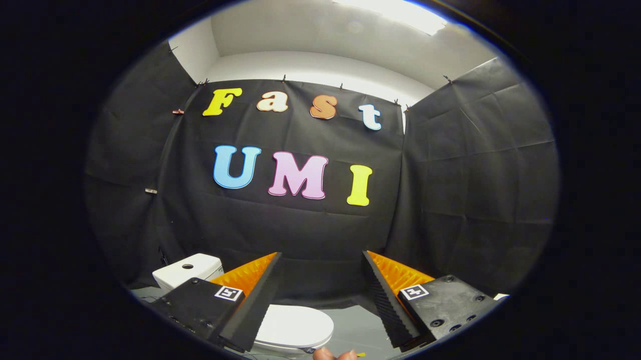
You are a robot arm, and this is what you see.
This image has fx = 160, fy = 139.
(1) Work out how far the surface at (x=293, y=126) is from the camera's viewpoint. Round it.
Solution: 100 cm
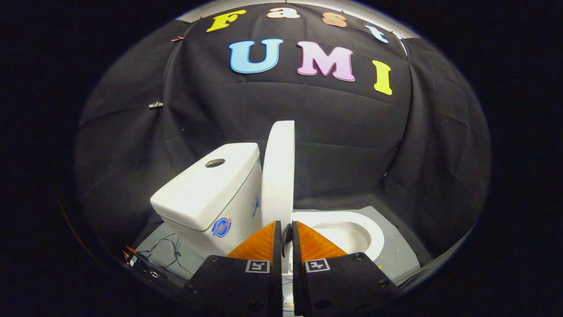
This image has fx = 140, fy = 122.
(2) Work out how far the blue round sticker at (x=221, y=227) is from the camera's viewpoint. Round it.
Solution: 21 cm
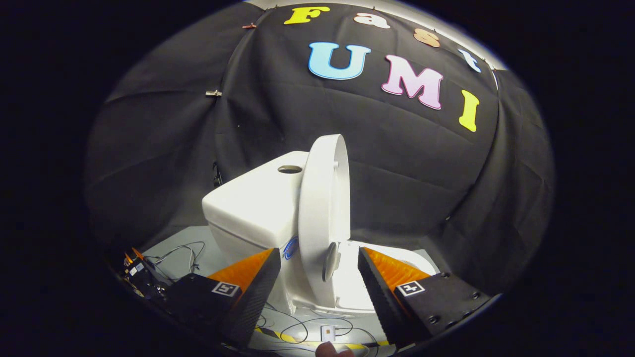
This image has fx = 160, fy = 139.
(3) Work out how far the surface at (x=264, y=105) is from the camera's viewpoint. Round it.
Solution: 75 cm
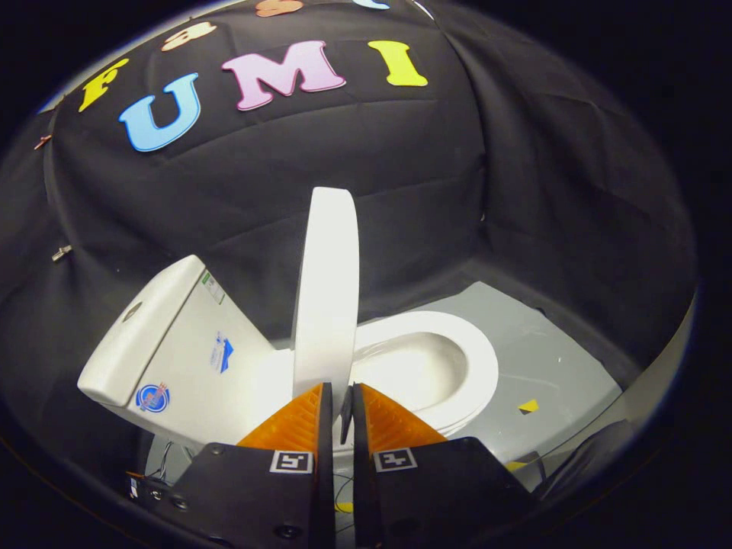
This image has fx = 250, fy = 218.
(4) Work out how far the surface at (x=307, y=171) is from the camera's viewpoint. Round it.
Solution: 72 cm
